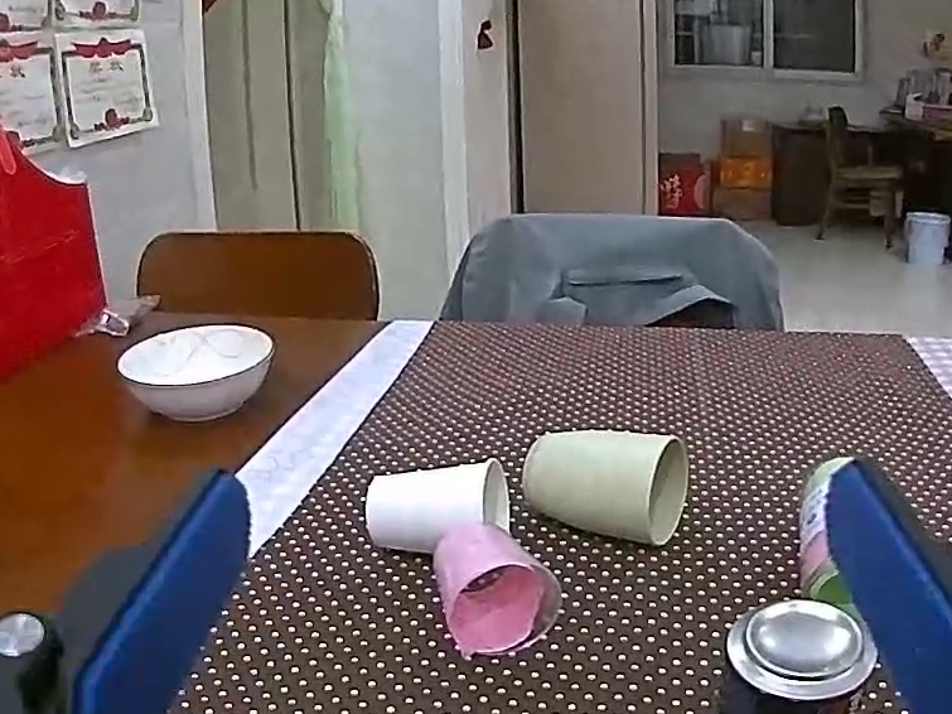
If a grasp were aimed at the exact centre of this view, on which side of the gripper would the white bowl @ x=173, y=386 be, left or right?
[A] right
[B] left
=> B
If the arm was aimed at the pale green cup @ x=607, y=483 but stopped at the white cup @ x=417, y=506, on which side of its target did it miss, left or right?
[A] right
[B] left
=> B
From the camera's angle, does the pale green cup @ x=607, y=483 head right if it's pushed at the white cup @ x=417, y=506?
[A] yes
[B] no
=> B
